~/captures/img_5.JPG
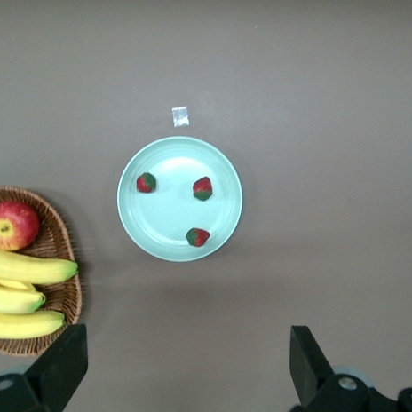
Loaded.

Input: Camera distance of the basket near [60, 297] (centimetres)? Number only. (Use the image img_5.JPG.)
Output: 57.1
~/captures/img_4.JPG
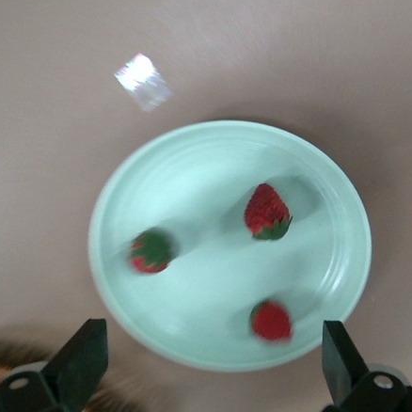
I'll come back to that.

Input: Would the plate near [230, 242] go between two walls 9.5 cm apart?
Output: No
